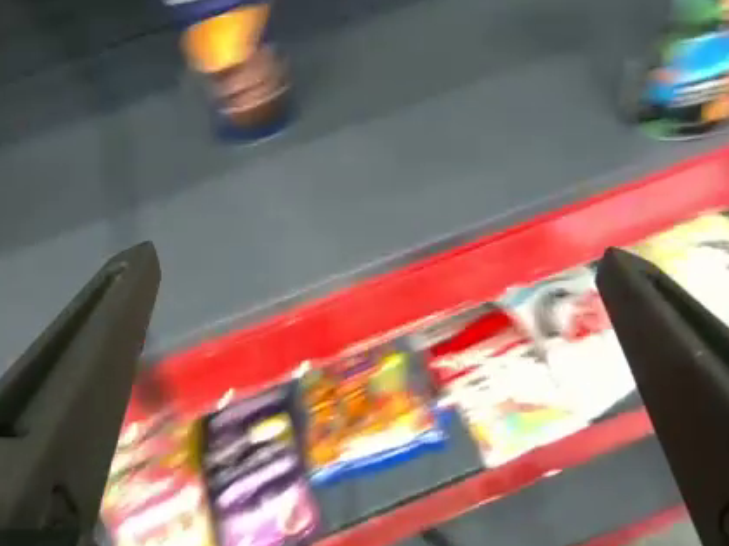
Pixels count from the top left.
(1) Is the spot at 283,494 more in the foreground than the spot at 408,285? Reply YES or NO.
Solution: NO
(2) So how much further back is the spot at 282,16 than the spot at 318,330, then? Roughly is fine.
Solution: about 182 millimetres
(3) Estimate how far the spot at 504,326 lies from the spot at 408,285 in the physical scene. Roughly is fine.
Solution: about 412 millimetres
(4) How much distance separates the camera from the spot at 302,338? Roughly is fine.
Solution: about 332 millimetres
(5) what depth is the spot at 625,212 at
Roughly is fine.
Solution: about 356 millimetres
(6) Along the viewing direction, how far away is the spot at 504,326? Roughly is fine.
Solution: about 716 millimetres
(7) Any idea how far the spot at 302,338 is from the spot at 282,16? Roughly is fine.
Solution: about 329 millimetres
